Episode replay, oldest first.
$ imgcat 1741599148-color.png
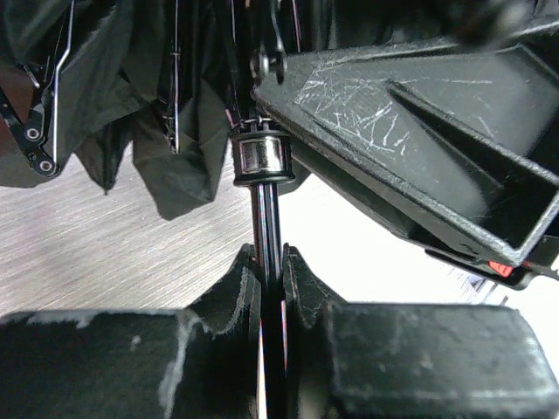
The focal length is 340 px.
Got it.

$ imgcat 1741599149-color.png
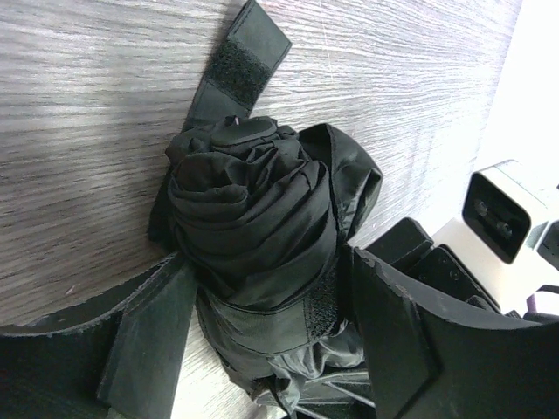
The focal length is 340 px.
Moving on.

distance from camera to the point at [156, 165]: 0.129 m
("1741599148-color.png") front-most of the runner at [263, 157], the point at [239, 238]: The runner at [263, 157]
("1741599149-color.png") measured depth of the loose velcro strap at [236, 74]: 0.143 m
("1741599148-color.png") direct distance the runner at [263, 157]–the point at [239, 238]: 0.370 m
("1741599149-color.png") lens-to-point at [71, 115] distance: 0.102 m
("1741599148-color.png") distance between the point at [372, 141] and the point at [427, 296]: 0.538 m
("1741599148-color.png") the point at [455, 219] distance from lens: 0.087 m
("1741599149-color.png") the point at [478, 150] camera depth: 0.564 m
